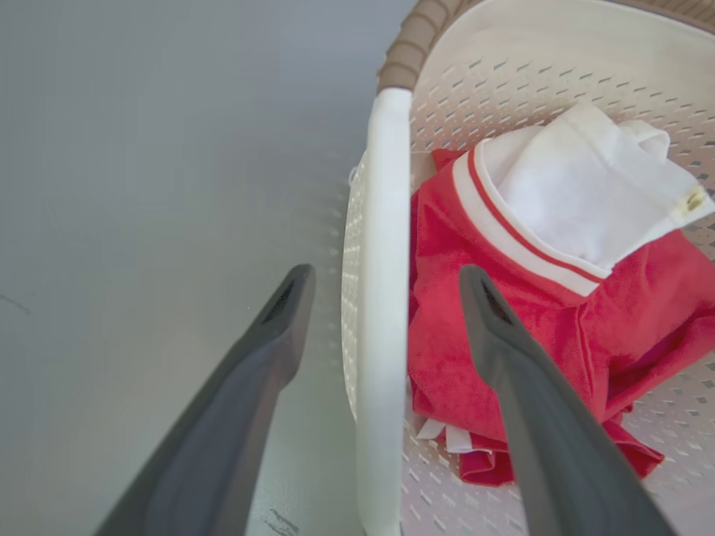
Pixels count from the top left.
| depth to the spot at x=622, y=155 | 134 mm |
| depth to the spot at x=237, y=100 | 229 mm |
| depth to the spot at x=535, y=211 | 142 mm |
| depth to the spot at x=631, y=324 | 150 mm |
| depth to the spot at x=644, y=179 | 127 mm |
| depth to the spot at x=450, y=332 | 156 mm |
